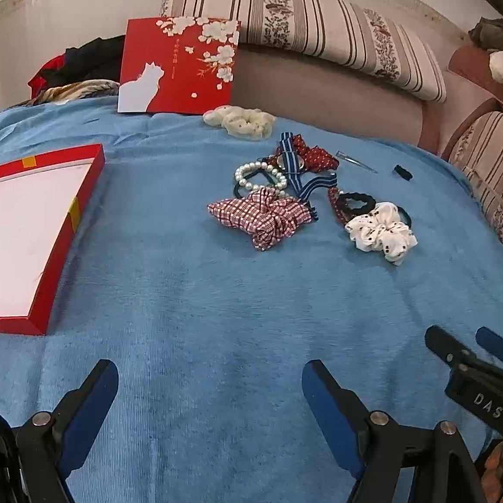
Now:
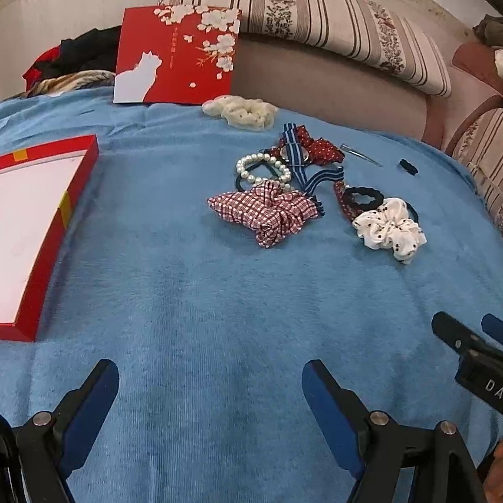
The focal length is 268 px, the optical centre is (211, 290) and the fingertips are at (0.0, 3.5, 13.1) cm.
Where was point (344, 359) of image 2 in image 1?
[335, 353]
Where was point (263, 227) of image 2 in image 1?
[258, 231]
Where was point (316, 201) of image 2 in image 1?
[310, 207]
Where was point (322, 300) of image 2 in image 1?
[315, 299]
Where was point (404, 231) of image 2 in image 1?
[394, 233]
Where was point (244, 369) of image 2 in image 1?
[240, 360]
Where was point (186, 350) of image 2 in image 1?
[186, 343]
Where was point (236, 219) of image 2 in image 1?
[233, 224]
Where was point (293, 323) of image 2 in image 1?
[287, 320]
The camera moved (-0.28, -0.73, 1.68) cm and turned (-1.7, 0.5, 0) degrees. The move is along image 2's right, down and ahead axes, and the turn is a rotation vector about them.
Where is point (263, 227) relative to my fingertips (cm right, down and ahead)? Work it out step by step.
Match in image 1: (258, 231)
Lens distortion: small
Without the rotation = (258, 231) rotated by (1.7, -0.5, 0) degrees = (256, 223)
Disparity in x = 256 - 263 = -7 px, too small to triangulate
Depth by eye: about 21.6 cm
Right of the camera: about 4.3 cm
Down from the camera: about -5.3 cm
Offset = (right, down, depth) - fingertips = (4.3, -5.3, 21.6) - (0.0, 3.5, 13.1) = (4.3, -8.8, 8.5) cm
If I closed now, would that point be between the fingertips? no
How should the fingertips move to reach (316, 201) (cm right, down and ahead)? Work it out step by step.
Match in image 1: (310, 207)
Lens distortion: too large to triangulate
Depth by eye: about 26.4 cm
Right of the camera: about 11.5 cm
Down from the camera: about -9.7 cm
Offset = (right, down, depth) - fingertips = (11.5, -9.7, 26.4) - (0.0, 3.5, 13.1) = (11.5, -13.2, 13.3) cm
If I closed now, would that point be between the fingertips? no
